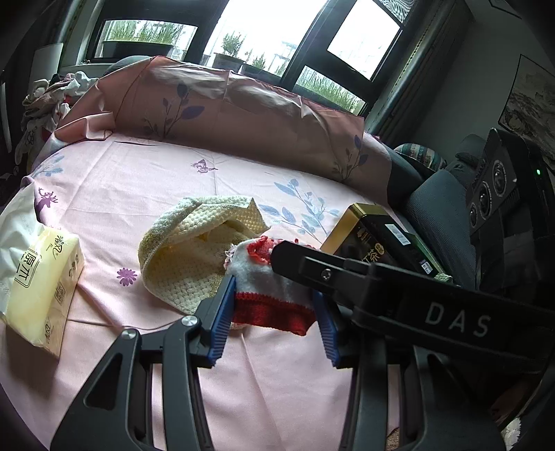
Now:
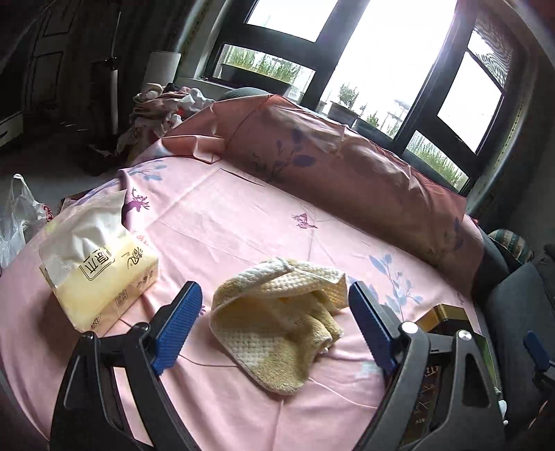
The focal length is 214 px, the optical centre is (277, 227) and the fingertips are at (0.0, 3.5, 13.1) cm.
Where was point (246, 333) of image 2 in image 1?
[180, 282]
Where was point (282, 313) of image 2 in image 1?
[206, 250]
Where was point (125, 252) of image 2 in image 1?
[48, 245]
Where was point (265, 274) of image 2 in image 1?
[177, 215]
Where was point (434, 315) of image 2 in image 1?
[352, 214]
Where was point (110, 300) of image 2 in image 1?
[50, 299]
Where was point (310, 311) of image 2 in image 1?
[232, 242]
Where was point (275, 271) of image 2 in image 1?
[185, 208]
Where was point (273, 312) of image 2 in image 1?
[197, 252]
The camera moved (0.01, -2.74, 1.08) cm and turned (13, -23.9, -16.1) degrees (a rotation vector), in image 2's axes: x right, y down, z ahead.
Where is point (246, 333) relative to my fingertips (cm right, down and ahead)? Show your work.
Match in image 1: (180, 282)
Lens distortion: too large to triangulate
Depth ~ 21.3 cm
Right of the camera ~ -3.5 cm
Down from the camera ~ 11.8 cm
From the fingertips = (right, down, depth) - fingertips = (-3.5, 11.8, 21.3) - (0.0, 3.5, 13.1) = (-3.5, 8.3, 8.2) cm
Between the fingers? no
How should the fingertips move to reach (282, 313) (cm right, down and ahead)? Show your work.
Match in image 1: (206, 250)
Lens distortion: too large to triangulate
Depth ~ 23.2 cm
Right of the camera ~ 0.6 cm
Down from the camera ~ 9.9 cm
From the fingertips = (right, down, depth) - fingertips = (0.6, 9.9, 23.2) - (0.0, 3.5, 13.1) = (0.6, 6.4, 10.1) cm
Between the fingers? no
